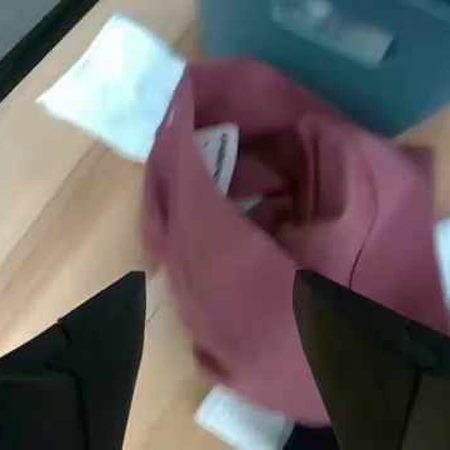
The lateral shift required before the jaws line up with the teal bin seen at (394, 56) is eight centimetres right.
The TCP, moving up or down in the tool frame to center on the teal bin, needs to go six centimetres up.
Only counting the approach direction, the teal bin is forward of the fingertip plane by ten centimetres.
